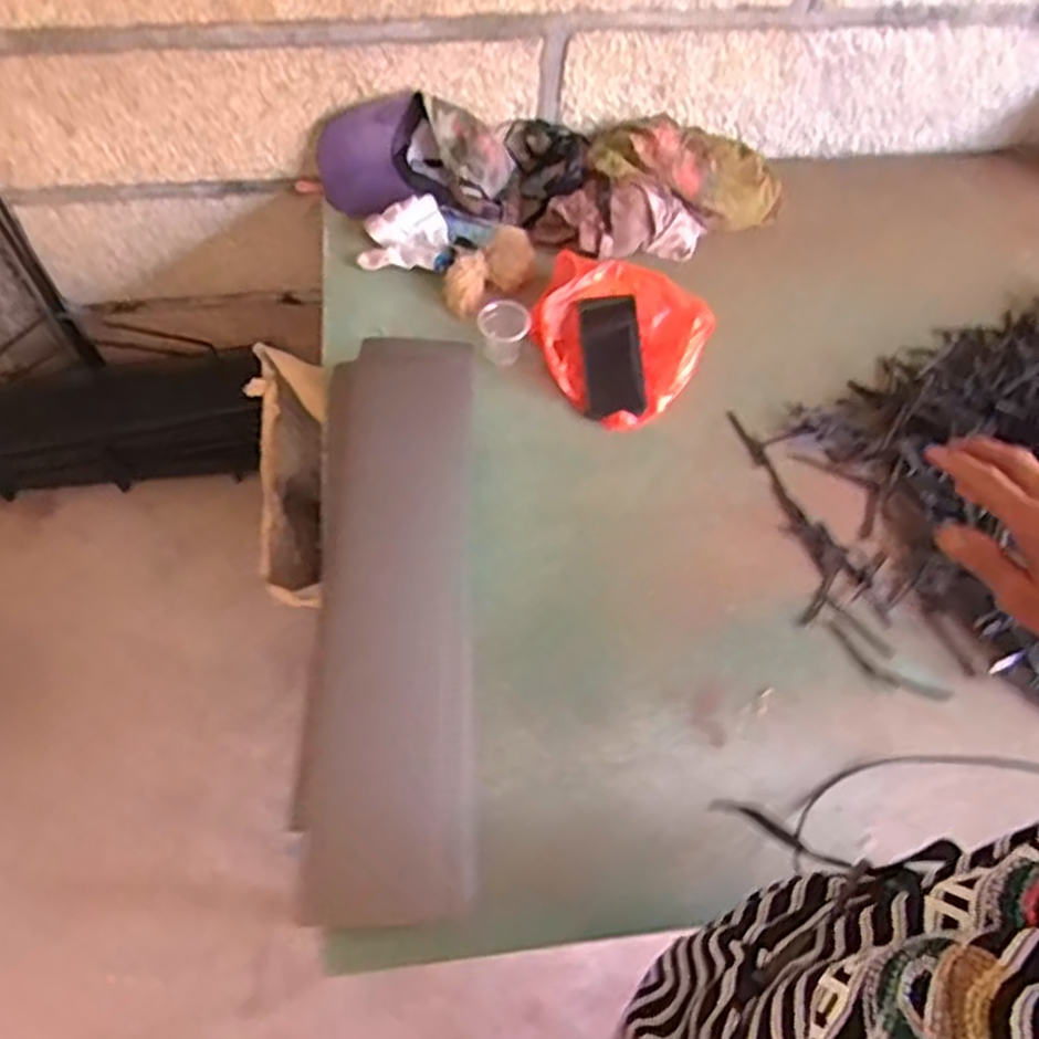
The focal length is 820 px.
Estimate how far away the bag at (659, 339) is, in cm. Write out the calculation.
Edge pixels: (535, 303), (693, 377)
True size ~ 21.7 cm
Size in pixels = sqrt((693 - 535)**2 + (377 - 303)**2) = 174 px
Distance from the camera = focal length * true size / size in pixels = 820 * 21.7 / 174 = 102.3 cm
